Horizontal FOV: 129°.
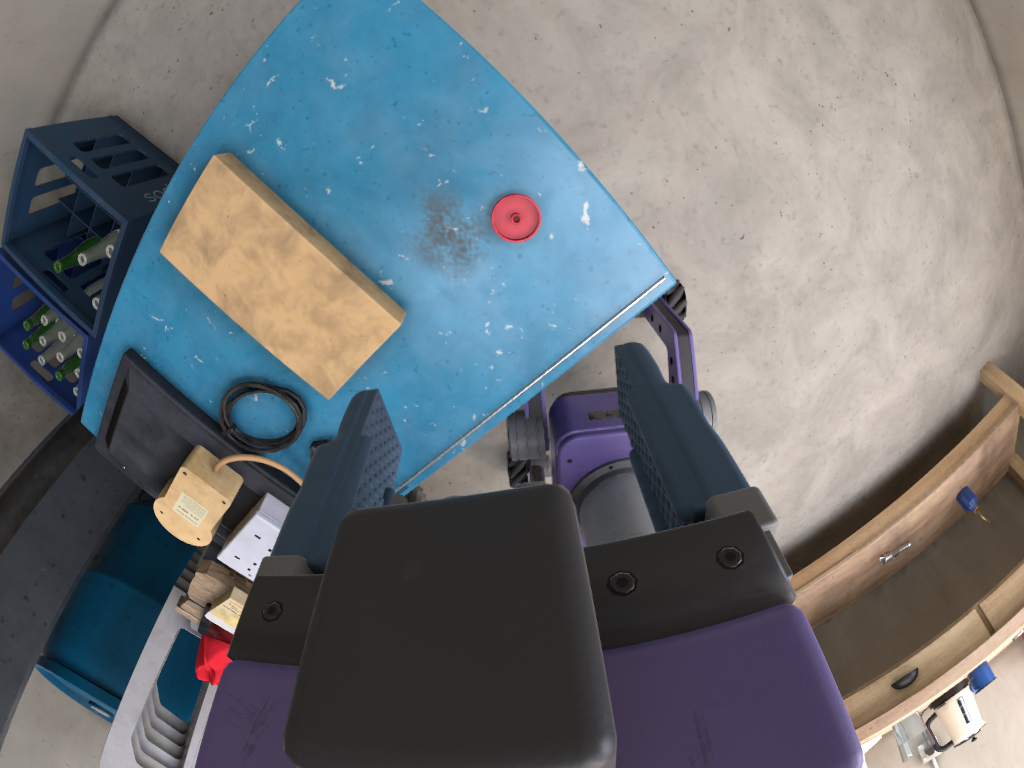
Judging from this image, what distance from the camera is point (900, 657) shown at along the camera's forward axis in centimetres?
117.1

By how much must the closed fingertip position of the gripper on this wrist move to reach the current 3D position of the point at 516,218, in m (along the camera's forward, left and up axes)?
(0.209, -0.008, 0.145)

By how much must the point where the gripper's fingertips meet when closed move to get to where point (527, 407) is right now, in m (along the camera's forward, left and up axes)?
(0.613, -0.030, -0.034)

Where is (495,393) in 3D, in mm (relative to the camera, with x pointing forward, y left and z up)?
(459, 17, -10)

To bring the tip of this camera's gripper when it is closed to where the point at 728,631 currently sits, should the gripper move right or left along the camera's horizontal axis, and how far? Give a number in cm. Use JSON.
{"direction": "right", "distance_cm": 3.4}

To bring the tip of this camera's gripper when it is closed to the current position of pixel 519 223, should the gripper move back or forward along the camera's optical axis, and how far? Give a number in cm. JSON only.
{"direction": "forward", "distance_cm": 20.5}

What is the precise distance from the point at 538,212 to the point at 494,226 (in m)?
0.039

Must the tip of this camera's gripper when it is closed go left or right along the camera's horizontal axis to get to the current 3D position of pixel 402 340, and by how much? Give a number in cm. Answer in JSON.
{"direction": "left", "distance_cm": 10.1}

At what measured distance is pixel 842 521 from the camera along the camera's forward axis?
59.70 inches

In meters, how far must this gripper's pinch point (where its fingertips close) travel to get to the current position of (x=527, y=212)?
0.256

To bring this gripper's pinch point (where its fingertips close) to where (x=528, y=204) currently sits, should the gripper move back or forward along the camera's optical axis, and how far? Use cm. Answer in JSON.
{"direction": "forward", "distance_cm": 20.3}

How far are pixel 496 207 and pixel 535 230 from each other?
0.038 m

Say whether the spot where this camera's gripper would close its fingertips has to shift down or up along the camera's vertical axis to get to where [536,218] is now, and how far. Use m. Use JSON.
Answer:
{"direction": "up", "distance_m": 0.146}

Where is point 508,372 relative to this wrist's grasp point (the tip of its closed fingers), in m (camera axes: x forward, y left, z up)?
(0.289, 0.000, 0.017)

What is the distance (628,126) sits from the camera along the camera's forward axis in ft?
2.608

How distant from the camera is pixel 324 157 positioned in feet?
1.084

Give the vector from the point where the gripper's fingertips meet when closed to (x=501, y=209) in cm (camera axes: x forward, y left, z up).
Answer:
(20.4, 0.5, 15.2)

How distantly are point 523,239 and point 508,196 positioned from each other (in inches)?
1.55

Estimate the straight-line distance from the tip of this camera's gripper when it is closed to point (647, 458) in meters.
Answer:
0.058

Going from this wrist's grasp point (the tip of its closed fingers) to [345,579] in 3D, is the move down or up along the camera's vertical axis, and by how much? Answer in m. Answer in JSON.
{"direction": "down", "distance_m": 0.017}
